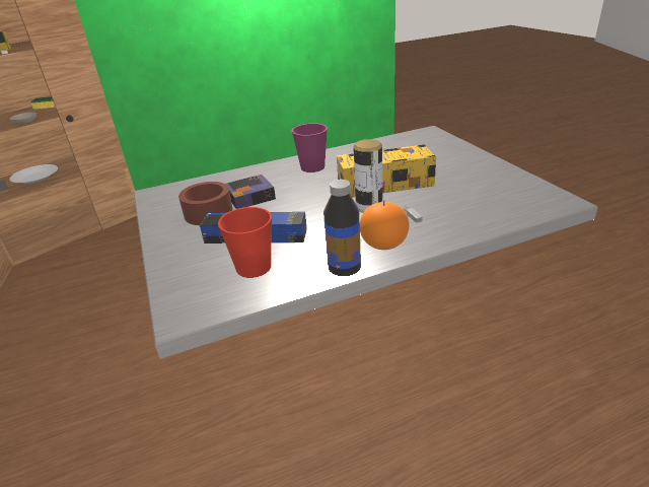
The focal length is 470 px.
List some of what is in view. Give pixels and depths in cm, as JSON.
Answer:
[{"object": "can", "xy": [368, 172], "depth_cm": 85.7}, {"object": "box", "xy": [250, 191], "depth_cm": 96.1}, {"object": "cup", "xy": [248, 245], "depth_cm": 71.3}]

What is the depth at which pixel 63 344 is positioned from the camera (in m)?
1.57

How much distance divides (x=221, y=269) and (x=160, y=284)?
0.326 feet

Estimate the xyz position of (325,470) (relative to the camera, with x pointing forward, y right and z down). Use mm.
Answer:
(1131, 1, 549)

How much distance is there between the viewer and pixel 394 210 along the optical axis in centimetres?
76.2

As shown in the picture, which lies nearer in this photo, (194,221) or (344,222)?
(344,222)

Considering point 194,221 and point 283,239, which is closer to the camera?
point 283,239

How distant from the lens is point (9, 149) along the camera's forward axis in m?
2.10

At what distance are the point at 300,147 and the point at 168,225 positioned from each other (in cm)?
33.9

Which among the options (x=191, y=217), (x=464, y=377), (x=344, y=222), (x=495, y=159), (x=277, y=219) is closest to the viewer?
(x=344, y=222)

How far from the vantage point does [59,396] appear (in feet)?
4.54

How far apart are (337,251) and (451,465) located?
0.71 metres

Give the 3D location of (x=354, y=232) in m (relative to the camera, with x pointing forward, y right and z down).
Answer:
(0.707, 0.045, -0.016)

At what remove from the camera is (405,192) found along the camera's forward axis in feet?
3.19

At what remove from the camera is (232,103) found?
1302 millimetres

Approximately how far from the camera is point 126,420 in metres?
1.29

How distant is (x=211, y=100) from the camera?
127.7 cm

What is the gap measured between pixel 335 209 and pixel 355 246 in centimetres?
7.1
